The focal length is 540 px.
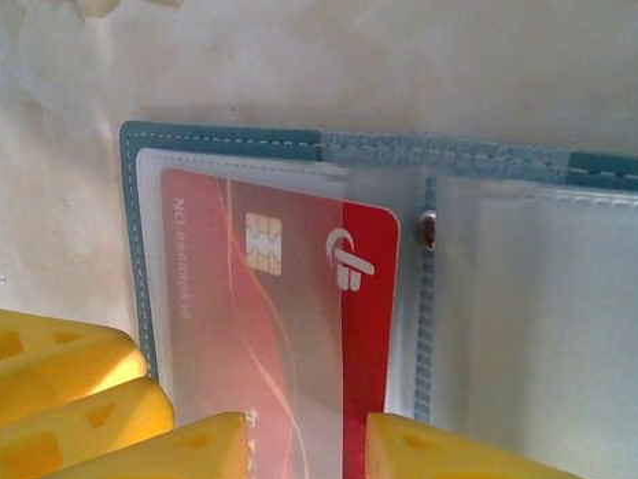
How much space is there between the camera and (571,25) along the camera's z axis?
0.074 meters

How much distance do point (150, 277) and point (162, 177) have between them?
0.096ft

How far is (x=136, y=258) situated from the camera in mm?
143

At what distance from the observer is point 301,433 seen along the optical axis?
0.351 ft

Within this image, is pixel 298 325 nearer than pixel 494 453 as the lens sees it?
No

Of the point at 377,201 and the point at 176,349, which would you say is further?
the point at 176,349

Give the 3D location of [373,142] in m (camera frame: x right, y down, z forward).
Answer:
(0.010, -0.017, 0.096)

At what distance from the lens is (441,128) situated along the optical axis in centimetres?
8.8

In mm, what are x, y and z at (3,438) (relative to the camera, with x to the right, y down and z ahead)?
(-57, 36, 95)

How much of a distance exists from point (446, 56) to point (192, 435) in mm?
70

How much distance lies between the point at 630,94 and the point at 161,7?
0.093 metres

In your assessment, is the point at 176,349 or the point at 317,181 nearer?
the point at 317,181

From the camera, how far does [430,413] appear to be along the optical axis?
94mm

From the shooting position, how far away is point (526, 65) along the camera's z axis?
0.079 metres

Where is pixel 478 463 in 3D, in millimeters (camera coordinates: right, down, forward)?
(21, 30, 72)

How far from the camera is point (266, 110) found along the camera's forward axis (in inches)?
4.22

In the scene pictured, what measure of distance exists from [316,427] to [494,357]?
3.8cm

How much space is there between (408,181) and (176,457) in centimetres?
5.3

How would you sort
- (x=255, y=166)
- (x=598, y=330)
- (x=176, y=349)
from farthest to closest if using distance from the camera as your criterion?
(x=176, y=349)
(x=255, y=166)
(x=598, y=330)

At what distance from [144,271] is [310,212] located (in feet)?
0.223

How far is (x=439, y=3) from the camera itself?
0.083 meters

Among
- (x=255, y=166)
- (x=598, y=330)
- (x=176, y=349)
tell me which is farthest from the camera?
(x=176, y=349)

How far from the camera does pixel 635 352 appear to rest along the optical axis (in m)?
0.073
